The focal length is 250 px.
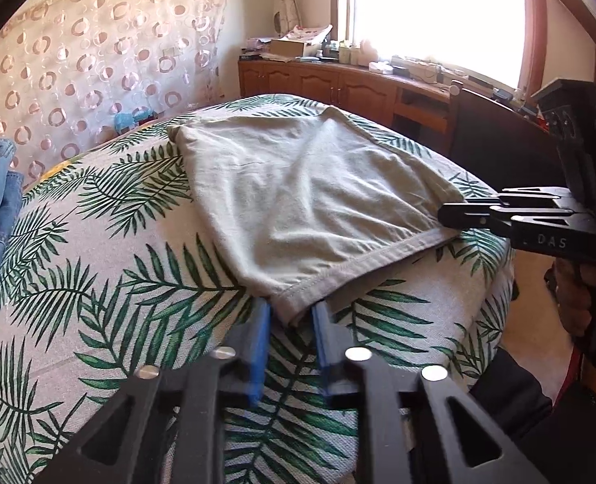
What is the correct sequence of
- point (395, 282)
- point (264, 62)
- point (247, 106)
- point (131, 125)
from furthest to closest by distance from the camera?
point (264, 62) → point (131, 125) → point (247, 106) → point (395, 282)

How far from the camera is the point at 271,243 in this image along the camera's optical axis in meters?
0.149

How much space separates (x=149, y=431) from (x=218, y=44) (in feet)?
7.523

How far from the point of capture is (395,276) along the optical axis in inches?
5.75

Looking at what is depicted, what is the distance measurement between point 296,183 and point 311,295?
96 millimetres

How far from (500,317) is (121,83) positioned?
2.180 meters

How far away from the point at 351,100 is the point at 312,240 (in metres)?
1.398

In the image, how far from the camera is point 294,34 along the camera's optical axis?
1439 mm

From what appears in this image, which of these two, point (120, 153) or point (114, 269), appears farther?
point (120, 153)

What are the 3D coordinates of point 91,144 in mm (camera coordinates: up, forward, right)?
(735, 1314, -1532)

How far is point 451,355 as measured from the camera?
0.108 meters

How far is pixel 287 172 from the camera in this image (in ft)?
0.667

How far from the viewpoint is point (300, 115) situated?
340 mm

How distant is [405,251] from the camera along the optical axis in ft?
0.493

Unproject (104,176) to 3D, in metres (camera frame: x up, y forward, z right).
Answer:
(0.076, 0.222, -0.221)

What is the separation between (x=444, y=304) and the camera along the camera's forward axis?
0.130m

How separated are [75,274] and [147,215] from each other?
76 mm

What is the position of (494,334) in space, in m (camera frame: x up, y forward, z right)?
(-0.075, 0.150, 0.160)

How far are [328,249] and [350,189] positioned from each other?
0.208ft

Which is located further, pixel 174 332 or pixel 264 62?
pixel 264 62

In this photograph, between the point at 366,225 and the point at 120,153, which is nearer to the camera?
the point at 366,225

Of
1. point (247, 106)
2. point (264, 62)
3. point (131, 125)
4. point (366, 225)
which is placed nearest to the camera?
point (366, 225)

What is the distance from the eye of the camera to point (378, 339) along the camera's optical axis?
11.7 centimetres
